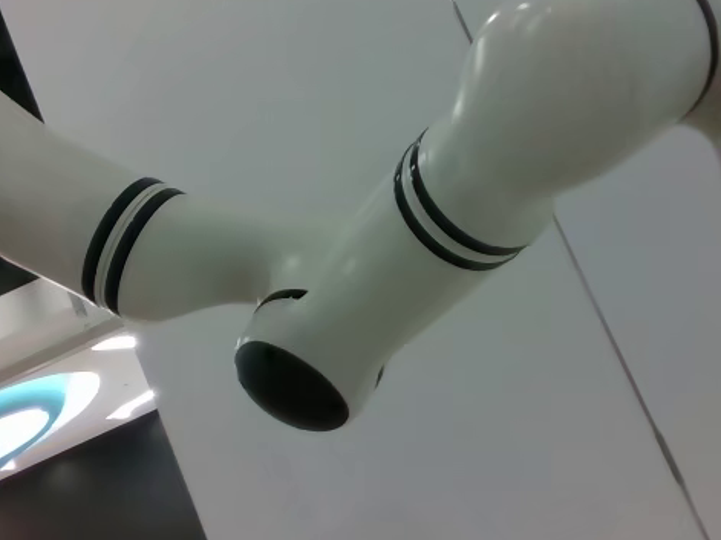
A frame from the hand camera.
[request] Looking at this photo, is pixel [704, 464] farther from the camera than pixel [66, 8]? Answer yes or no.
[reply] no
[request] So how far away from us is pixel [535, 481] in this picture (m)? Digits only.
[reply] 0.773
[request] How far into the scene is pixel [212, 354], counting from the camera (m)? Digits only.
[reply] 0.825
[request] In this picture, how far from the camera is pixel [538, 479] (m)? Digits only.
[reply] 0.773
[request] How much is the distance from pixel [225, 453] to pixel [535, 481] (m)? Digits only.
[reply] 0.268
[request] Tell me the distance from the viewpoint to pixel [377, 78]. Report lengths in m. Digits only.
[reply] 0.813
